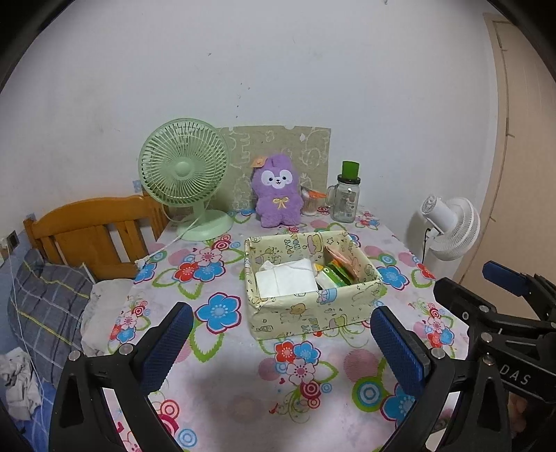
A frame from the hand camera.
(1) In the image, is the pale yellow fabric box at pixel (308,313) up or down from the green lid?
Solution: down
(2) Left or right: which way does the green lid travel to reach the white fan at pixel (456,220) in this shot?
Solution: right
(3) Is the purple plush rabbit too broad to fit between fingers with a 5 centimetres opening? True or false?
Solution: True.
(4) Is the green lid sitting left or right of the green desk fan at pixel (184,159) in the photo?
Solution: right
